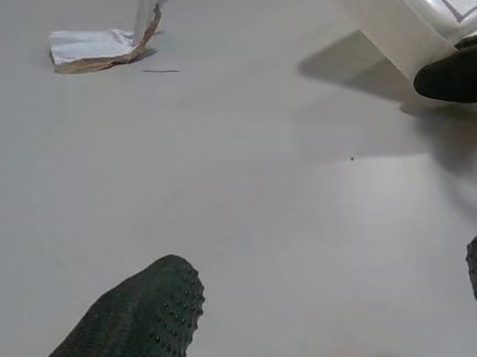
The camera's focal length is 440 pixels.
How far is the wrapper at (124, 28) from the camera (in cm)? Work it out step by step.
Physical size ≈ 7.7 cm
Opposite edges: (54, 68), (163, 7)
Apparent size = sqrt((163 - 54)^2 + (68 - 7)^2) = 125 px
Distance from the camera = focal length * physical size / apparent size = 440 * 7.7 / 125 = 27.1 cm
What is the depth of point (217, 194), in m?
0.192
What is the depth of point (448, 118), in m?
0.230
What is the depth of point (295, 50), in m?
0.280
